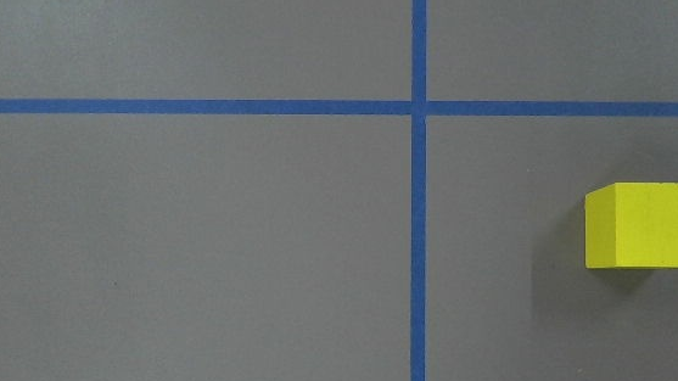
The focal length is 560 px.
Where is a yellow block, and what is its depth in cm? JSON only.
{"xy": [642, 223], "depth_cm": 33.4}
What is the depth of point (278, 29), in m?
0.390
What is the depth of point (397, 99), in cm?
38.8
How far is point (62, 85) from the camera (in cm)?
38.9
